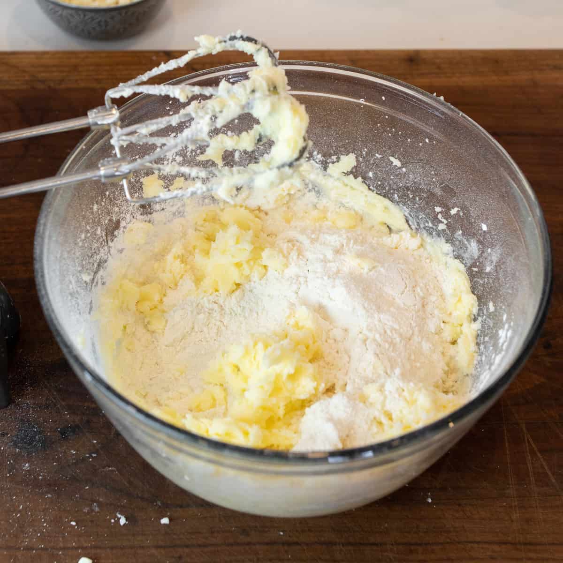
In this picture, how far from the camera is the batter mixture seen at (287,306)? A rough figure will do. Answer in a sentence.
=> I'd estimate 52 cm.
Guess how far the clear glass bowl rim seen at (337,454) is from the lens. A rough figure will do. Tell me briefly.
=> About 40 cm from the camera.
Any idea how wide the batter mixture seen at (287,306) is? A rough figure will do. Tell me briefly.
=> 20 cm, roughly.
